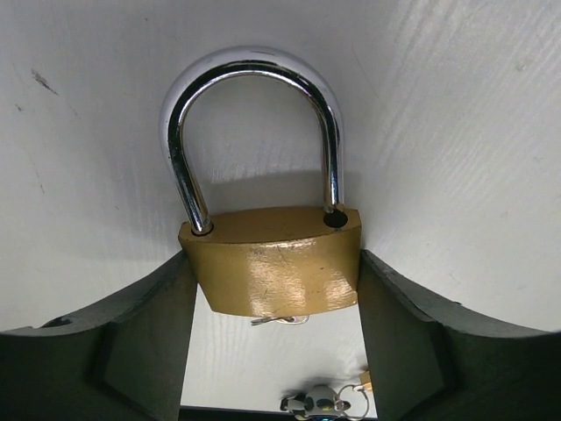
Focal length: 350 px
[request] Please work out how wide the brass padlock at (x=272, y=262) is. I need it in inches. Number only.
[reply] 2.1
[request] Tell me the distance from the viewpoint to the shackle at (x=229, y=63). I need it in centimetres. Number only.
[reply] 8.9
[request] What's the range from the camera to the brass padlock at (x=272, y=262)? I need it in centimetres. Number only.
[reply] 12.2
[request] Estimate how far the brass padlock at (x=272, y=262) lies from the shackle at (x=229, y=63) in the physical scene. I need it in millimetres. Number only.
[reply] 66
